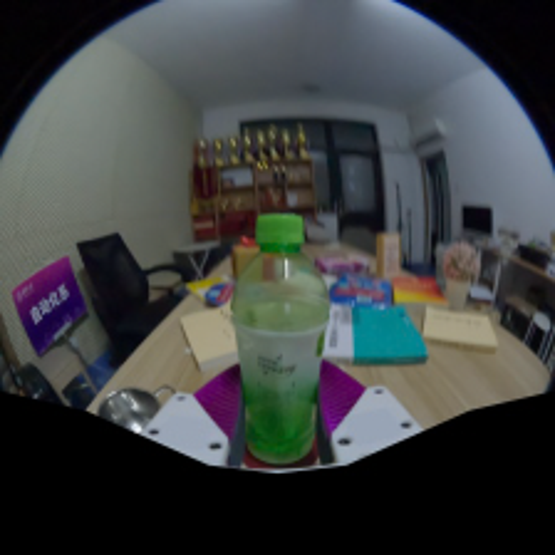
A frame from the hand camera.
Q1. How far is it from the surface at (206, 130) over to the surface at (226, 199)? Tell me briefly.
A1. Roughly 1.33 m in a straight line.

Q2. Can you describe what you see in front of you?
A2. A green-capped bottle stands right in front of me at a wooden table scattered with books and boxes, in an office with a black chair and a shelf topped with gold trophies.

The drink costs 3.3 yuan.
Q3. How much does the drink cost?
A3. The drink costs 3.3 yuan.

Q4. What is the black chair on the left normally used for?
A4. Sitting on

